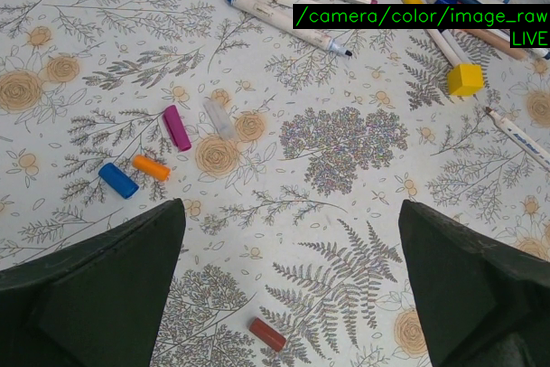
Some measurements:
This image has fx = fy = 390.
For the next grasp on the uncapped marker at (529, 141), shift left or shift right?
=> right
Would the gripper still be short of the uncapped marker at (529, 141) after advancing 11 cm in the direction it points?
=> Yes
